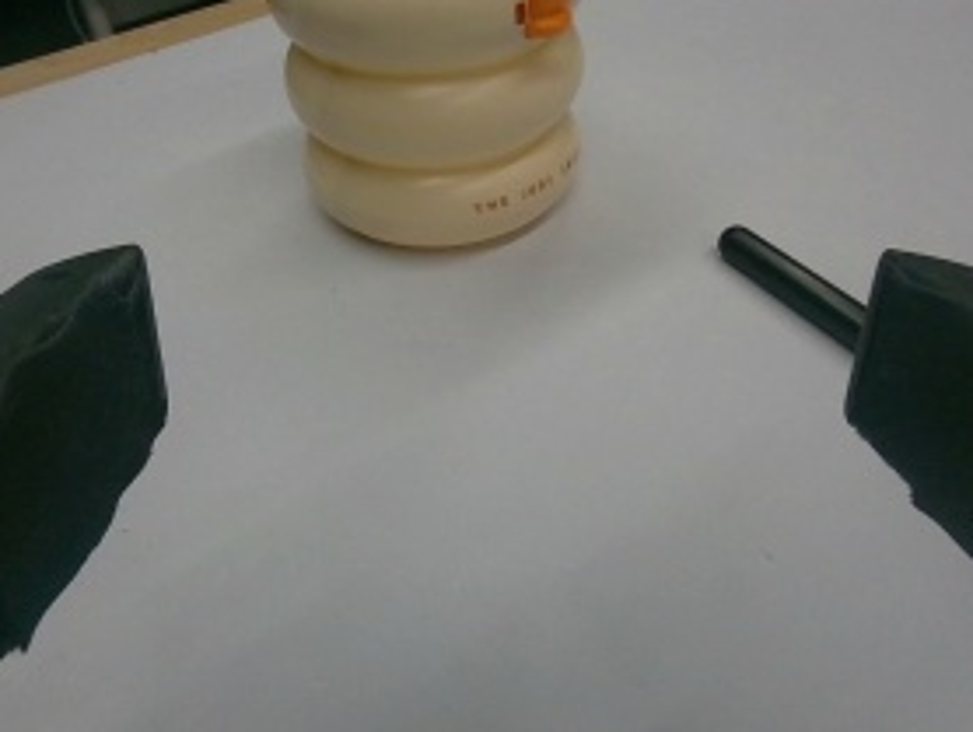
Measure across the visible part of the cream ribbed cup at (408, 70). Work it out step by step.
Real span ≈ 9.7 cm
Edge pixels: (285, 70), (582, 70)
Span in pixels = 582 − 285 = 297 px
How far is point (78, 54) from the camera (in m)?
0.475
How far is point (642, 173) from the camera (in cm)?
30.2
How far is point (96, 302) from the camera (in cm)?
7.8
